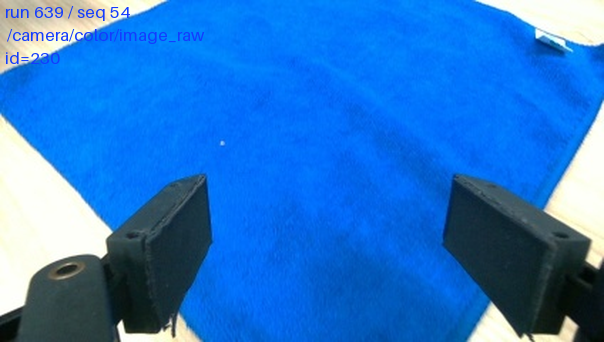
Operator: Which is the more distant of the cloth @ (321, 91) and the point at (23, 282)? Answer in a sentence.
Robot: Of the cloth @ (321, 91) and the point at (23, 282), the one with the larger depth is the cloth @ (321, 91).
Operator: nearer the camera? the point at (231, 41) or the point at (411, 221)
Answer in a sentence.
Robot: Checking the point at (231, 41) against the point at (411, 221), the one with less depth is the point at (411, 221).
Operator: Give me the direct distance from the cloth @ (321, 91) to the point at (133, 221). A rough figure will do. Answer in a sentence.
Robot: The straight-line distance between the cloth @ (321, 91) and the point at (133, 221) is 15 cm.
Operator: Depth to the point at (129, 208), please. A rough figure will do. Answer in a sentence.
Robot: The point at (129, 208) appears at a camera distance of 16 cm.
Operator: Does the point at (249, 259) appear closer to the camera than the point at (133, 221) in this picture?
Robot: nope
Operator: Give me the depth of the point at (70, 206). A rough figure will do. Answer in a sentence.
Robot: The depth of the point at (70, 206) is 16 cm.
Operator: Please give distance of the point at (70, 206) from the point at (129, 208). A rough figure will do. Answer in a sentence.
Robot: The segment joining the point at (70, 206) and the point at (129, 208) has a length of 3 cm.
